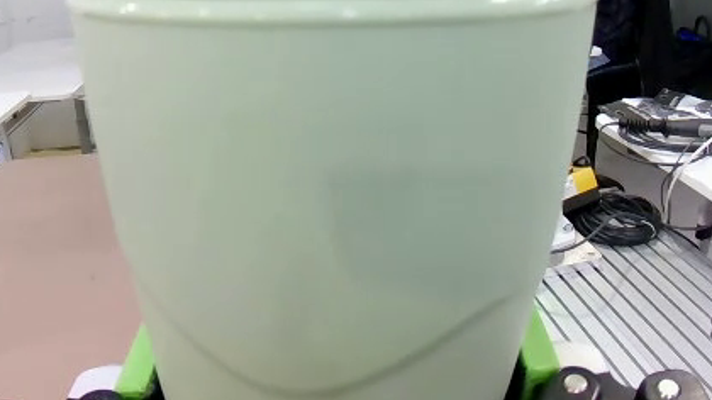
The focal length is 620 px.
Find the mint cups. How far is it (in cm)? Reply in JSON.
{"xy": [326, 127], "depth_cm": 6.3}
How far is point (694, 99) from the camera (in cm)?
110.7
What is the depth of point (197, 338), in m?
0.081
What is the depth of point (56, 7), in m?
3.283
